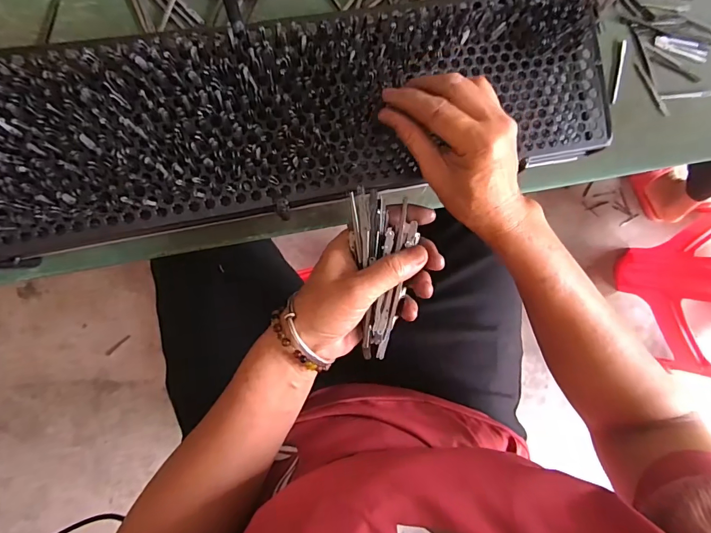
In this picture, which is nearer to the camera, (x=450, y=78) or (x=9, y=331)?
(x=450, y=78)

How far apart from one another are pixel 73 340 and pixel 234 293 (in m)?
0.648

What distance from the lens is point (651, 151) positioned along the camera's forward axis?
0.442m

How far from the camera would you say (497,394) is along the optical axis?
1.456 feet

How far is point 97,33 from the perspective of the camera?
36.9 cm

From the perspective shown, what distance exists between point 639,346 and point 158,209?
0.394 m

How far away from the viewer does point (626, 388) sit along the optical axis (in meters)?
0.299

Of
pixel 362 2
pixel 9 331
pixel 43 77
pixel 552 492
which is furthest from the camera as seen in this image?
pixel 9 331

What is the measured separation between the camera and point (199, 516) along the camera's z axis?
0.953 ft

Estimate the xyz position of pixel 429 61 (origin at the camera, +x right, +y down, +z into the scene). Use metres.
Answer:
(0.062, -0.170, 0.329)

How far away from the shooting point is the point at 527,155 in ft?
1.131

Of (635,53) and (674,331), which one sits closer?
(635,53)

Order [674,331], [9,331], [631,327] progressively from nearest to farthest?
[9,331] → [674,331] → [631,327]

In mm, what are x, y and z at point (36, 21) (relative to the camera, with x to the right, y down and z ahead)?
(-275, -212, 363)

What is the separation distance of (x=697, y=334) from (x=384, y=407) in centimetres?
136.0

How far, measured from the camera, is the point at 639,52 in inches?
16.47

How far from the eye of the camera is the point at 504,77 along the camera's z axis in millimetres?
341

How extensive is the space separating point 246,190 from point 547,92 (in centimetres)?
27.1

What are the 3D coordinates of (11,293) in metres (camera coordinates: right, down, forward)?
(-0.762, 0.061, 0.936)

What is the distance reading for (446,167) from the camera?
28.1 centimetres

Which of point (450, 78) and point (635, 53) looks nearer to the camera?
point (450, 78)

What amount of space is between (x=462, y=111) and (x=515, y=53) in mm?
137

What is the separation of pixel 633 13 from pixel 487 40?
0.716ft
